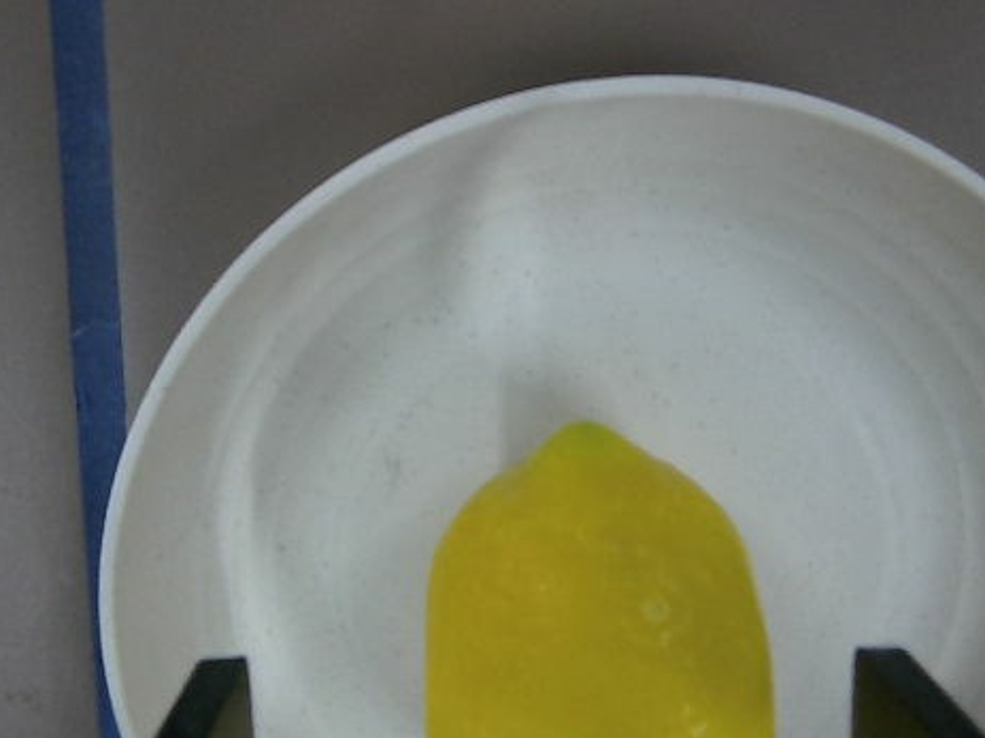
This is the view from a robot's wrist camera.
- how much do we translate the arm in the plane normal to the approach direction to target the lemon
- 0.7 centimetres right, 0.9 centimetres up.
